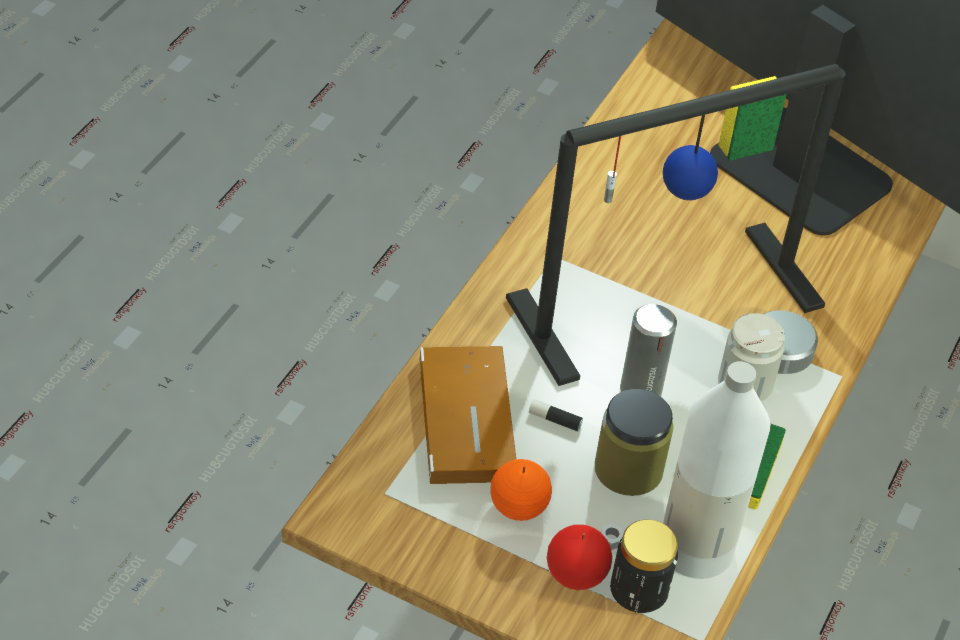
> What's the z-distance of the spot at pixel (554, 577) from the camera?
2.11 meters or so.
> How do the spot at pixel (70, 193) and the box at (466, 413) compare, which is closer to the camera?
I'd say the box at (466, 413).
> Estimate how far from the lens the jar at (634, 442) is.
Somewhere near 2.15 meters.
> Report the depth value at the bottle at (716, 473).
Roughly 2.01 meters from the viewpoint.
